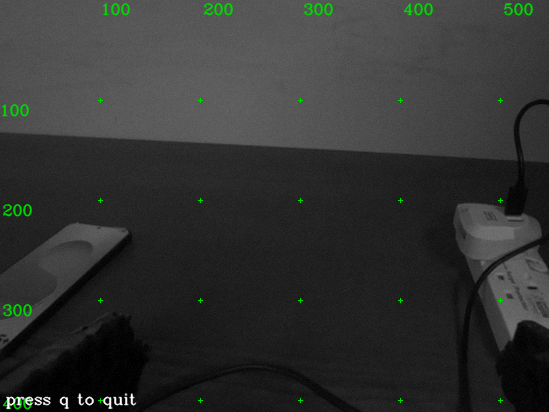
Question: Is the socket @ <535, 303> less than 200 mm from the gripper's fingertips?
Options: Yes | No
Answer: No

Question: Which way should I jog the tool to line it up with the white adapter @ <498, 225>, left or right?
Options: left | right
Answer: right

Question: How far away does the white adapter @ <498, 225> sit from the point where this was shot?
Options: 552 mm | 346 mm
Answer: 346 mm

